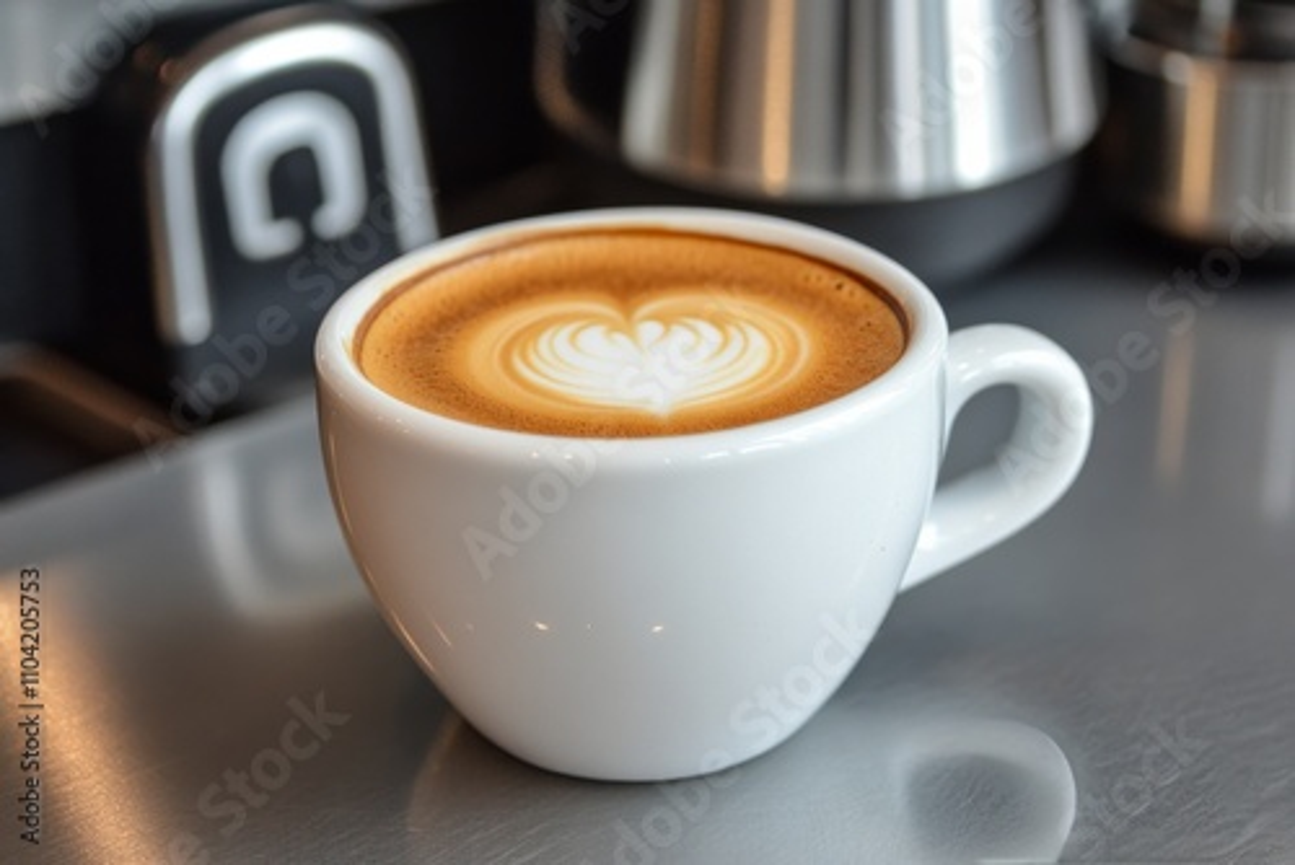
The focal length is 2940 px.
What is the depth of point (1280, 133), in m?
0.584
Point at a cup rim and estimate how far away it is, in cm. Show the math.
Position in the image: (651, 446)
Opposite edges: (314, 348), (941, 322)
Span in the image = √((941 - 314)² + (348 - 322)²) = 628 px
True span ≈ 9.3 cm
Distance from the camera = focal length · true span / span in the image = 2940 · 9.3 / 628 = 43.5 cm
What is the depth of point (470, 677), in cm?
43.8
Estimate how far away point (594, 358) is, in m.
0.450
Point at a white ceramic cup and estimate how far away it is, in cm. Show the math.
Position in the image: (682, 527)
Opposite edges: (371, 589), (1086, 449)
Span in the image = √((1086 - 371)² + (589 - 449)²) = 729 px
True span ≈ 10.5 cm
Distance from the camera = focal length · true span / span in the image = 2940 · 10.5 / 729 = 42.3 cm
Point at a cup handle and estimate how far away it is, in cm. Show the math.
Position in the image: (1019, 457)
Opposite edges: (912, 586), (1045, 337)
Span in the image = √((1045 - 912)² + (586 - 337)²) = 282 px
True span ≈ 4.5 cm
Distance from the camera = focal length · true span / span in the image = 2940 · 4.5 / 282 = 46.9 cm
